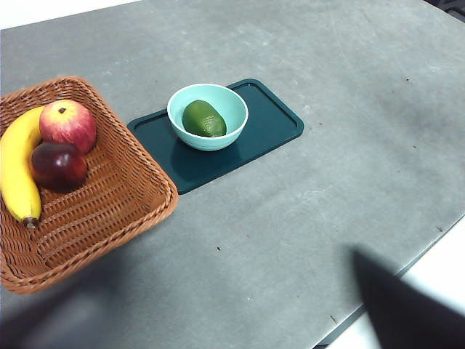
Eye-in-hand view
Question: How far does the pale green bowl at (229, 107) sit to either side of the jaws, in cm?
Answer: Left: 1.4 centimeters

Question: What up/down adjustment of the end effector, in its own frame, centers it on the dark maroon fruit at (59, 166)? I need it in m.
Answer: Down: 0.060 meters

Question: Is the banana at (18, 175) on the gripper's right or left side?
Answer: Left

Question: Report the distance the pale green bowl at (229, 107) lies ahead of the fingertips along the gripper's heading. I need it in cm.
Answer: 42.8 centimeters

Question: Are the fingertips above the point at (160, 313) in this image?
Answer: Yep

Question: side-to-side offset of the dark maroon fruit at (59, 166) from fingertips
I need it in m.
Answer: Left: 0.217 meters

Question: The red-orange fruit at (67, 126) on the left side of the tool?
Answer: Yep

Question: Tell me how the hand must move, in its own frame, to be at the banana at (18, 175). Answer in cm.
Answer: Left: 26.8 centimeters; down: 7.1 centimeters; forward: 27.2 centimeters

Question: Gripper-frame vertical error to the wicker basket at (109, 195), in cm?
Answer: Down: 11.2 centimeters

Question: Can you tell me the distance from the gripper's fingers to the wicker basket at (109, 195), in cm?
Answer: 36.6 centimeters

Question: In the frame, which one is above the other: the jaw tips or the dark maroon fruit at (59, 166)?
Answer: The dark maroon fruit at (59, 166)

